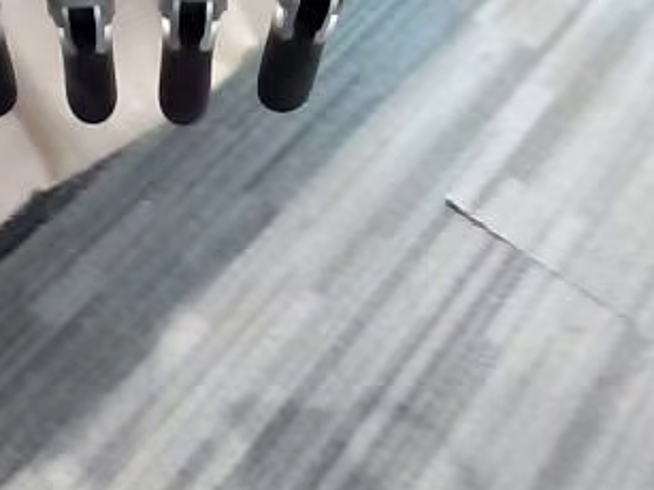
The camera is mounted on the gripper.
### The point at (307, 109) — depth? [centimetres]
approx. 81.0 cm

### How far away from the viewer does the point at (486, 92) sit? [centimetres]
approx. 87.6 cm

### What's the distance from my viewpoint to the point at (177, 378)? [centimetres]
approx. 61.8 cm

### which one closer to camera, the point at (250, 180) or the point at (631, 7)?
the point at (250, 180)

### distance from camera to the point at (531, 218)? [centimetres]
approx. 79.7 cm

